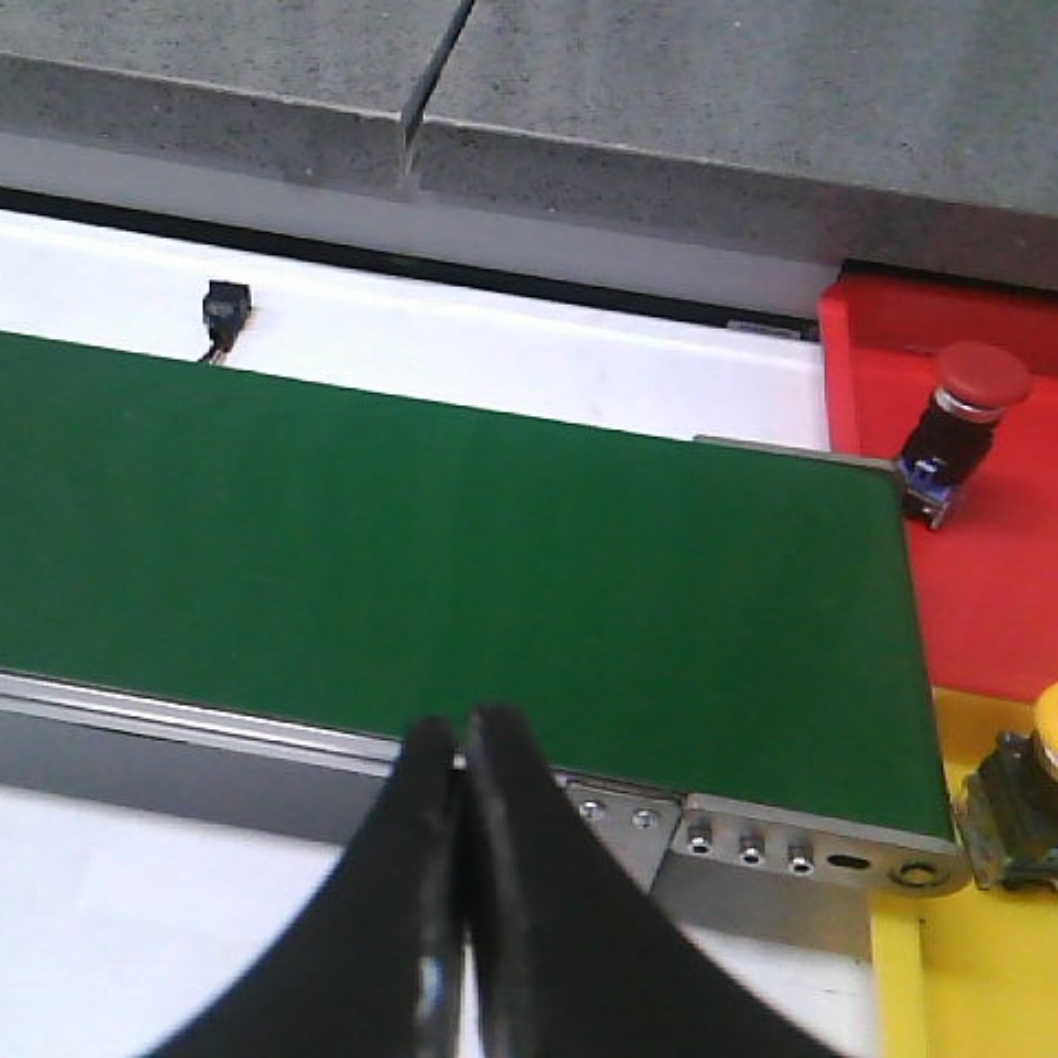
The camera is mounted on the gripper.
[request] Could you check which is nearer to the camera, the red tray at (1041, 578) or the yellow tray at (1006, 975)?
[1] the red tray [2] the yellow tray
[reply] 2
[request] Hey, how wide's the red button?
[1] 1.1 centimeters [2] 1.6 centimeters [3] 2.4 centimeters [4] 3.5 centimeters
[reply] 4
